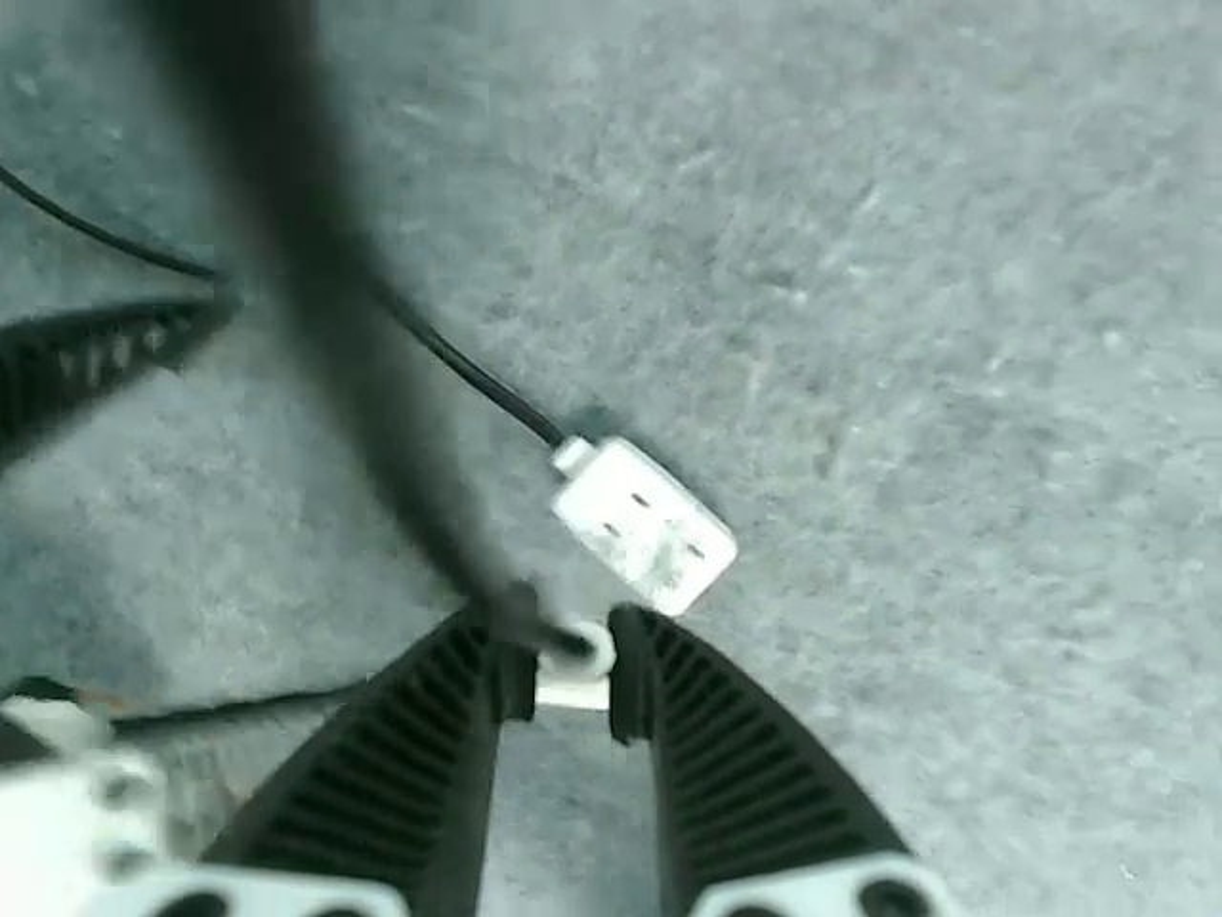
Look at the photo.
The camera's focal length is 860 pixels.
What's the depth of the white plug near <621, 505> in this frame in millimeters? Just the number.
251
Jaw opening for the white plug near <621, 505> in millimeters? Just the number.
32
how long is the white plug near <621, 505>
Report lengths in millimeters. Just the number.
61
